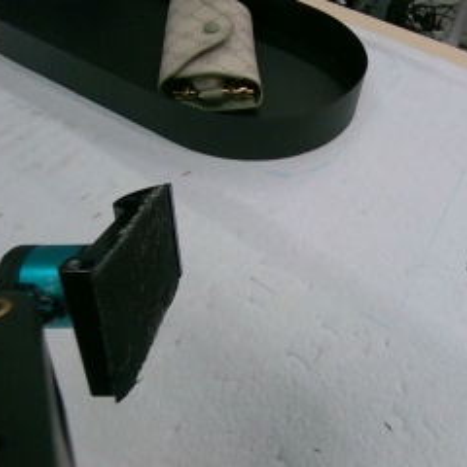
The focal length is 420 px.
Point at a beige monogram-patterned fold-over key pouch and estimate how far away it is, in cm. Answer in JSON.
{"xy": [211, 78], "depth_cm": 25.3}
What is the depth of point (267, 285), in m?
0.193
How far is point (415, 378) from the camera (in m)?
0.172
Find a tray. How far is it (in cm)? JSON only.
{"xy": [86, 41], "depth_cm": 30.3}
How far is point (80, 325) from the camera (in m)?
0.072
